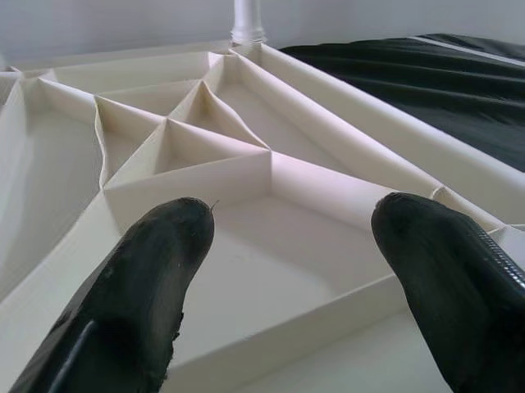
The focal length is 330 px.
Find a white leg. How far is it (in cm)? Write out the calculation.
Location: (248, 32)
Edge pixels: (235, 22), (261, 22)
Apparent size = 261 - 235 = 26 px
Actual size: about 3.5 cm
Distance from the camera = focal length * actual size / apparent size = 330 * 3.5 / 26 = 44.4 cm
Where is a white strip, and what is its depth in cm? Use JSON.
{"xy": [418, 38], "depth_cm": 64.7}
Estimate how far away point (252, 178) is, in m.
0.21
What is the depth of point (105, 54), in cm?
41.9
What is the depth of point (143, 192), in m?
0.19
